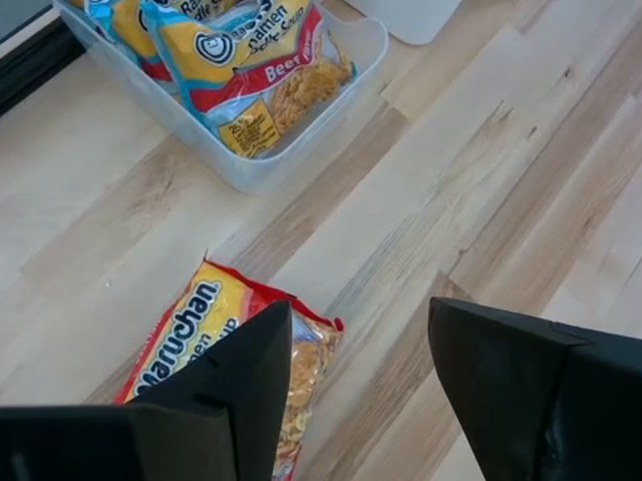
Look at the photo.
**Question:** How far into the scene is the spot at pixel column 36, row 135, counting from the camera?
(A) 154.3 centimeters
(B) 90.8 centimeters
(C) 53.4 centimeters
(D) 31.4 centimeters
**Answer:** D

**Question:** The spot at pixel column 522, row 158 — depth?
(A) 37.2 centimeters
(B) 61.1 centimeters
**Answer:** A

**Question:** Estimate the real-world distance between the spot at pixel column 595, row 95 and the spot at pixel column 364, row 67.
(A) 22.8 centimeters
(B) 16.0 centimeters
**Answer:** A

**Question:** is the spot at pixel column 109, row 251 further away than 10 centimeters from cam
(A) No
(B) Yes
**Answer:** B

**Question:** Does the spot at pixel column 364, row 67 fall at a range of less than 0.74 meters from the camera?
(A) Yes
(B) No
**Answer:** A

